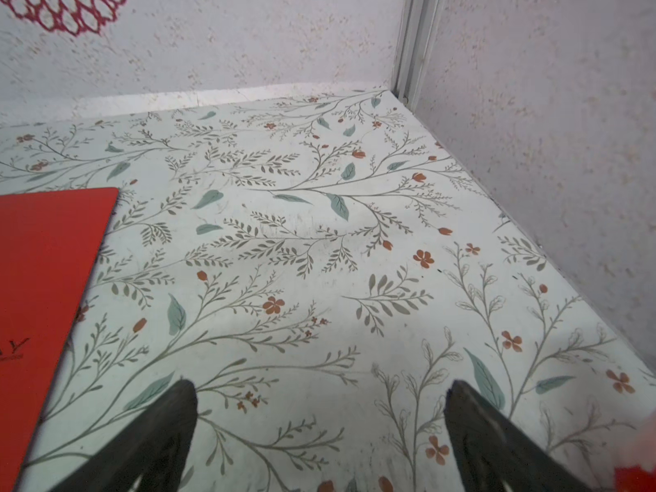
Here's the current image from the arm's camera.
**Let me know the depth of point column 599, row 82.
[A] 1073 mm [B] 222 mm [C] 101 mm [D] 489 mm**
[B]

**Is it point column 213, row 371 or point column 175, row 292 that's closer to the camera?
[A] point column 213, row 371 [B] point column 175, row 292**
[A]

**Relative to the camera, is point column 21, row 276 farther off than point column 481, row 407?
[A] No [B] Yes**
[B]

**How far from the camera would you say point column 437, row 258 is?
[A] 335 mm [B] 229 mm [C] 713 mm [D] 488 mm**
[B]

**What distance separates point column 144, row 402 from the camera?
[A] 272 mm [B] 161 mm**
[B]

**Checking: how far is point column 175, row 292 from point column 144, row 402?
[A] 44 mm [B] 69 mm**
[B]

